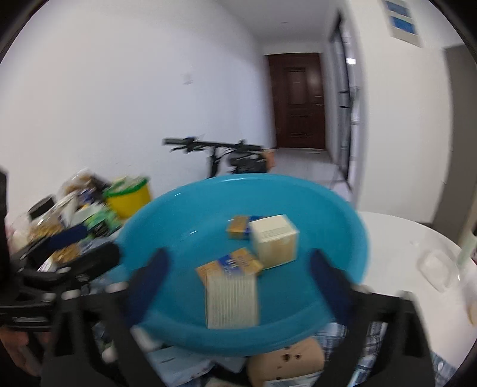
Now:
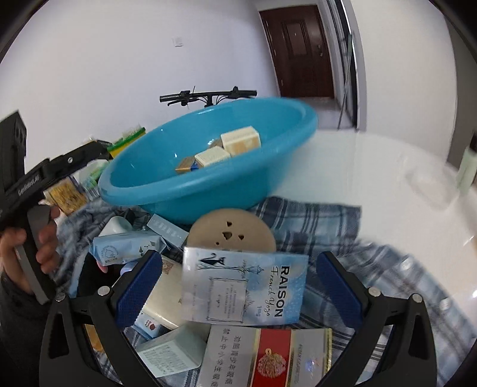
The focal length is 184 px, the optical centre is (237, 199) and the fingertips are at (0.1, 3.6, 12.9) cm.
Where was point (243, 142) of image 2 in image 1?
[282, 239]
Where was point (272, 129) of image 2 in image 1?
[306, 221]
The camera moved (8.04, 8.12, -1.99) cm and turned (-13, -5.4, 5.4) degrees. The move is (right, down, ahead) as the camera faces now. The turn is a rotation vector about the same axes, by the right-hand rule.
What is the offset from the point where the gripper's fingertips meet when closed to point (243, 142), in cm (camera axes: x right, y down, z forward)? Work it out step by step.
Same point in image 1: (282, 239)
Lens distortion: small
With the camera's turn undone = (282, 239) rotated by (13, 5.4, -5.4) degrees = (301, 192)
Parallax in x = 301 - 243 = 58 px
Pixels from centre = 301 - 237 = 64 px
Depth = (focal length * move right - pixels from centre * move ahead) / parallax = (184 * 8.04 - 64 * (-1.99)) / 58 = (1479.36 - (-127.36)) / 58 = 1606.72 / 58 = 27.7 cm
Right of the camera ~ 1.0 cm
Down from the camera ~ -9.0 cm
Offset = (right, down, depth) - fingertips = (1.0, -9.0, 27.7) - (0.1, 3.6, 12.9) = (0.9, -12.6, 14.8) cm
Would closing now pinch that exact spot? no
